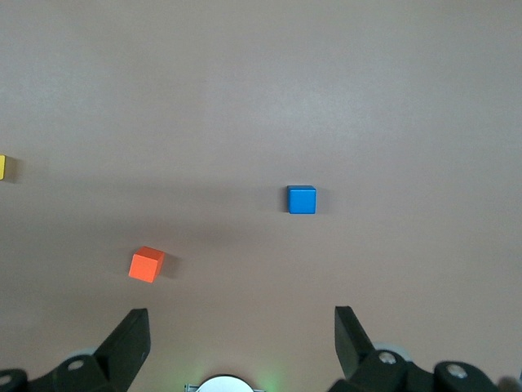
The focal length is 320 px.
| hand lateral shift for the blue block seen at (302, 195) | Right 8.9 centimetres |
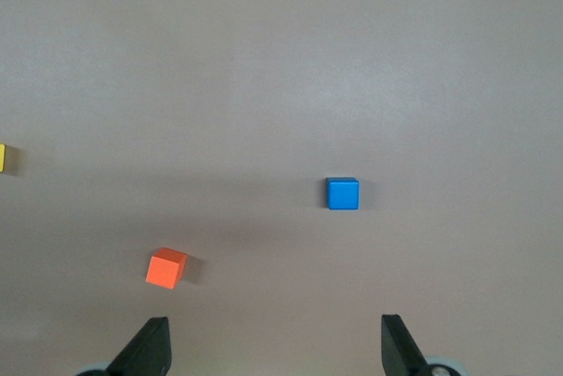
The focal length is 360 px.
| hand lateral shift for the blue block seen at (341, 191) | Right 8.5 centimetres |
